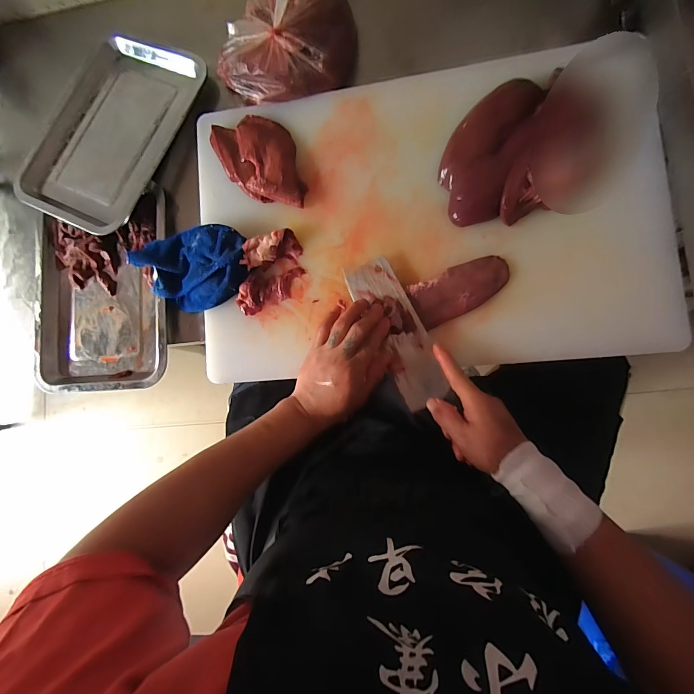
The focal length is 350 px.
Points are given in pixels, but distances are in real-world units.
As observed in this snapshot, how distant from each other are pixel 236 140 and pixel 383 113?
0.676ft

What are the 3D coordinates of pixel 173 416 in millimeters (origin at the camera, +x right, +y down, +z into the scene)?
(-663, 261, 1344)

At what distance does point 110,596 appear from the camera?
0.815 feet

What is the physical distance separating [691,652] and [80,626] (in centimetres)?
43.5

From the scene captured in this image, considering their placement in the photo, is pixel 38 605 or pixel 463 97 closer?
pixel 38 605

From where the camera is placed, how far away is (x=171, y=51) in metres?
0.528

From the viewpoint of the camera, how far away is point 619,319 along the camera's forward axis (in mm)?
431

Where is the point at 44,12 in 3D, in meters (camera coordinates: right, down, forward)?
(-0.519, -0.574, 0.591)

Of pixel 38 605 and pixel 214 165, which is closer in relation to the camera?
pixel 38 605

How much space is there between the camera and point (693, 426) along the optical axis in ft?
3.762

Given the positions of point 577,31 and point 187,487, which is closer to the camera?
point 187,487

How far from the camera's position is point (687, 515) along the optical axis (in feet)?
3.731

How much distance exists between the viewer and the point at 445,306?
1.464 ft

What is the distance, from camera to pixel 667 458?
1.174m

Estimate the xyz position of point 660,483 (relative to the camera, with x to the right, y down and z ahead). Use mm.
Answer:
(1030, 447, 1181)

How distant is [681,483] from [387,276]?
1336mm

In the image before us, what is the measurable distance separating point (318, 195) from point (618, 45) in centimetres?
39.0

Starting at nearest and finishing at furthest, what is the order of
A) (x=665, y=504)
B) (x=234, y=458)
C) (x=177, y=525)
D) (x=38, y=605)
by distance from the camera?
(x=38, y=605) → (x=177, y=525) → (x=234, y=458) → (x=665, y=504)

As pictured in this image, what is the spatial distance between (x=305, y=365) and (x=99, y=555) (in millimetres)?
263

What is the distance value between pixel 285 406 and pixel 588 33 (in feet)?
2.076

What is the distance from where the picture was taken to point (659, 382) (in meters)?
1.204

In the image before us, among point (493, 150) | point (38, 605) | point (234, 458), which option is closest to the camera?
point (38, 605)

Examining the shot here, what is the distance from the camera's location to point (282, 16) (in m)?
0.461
